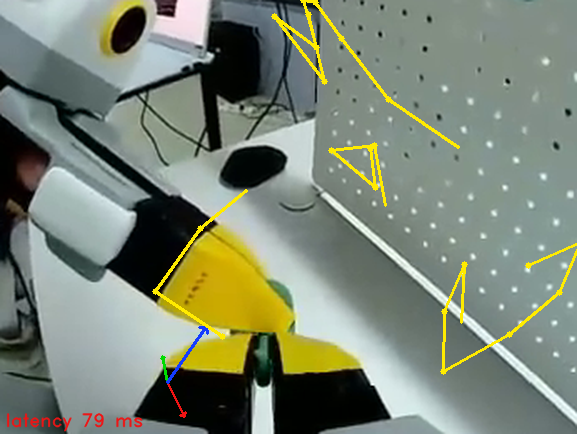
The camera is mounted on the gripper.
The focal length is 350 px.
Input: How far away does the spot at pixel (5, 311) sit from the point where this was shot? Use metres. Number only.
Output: 0.571
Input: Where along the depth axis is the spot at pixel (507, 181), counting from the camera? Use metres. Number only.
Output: 0.238
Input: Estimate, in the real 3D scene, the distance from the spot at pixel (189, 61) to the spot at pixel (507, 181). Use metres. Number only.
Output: 0.541
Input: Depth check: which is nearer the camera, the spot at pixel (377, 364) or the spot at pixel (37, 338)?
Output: spot at pixel (377, 364)
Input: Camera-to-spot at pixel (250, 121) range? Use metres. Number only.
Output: 2.203
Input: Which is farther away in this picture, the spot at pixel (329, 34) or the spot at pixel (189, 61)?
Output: spot at pixel (189, 61)
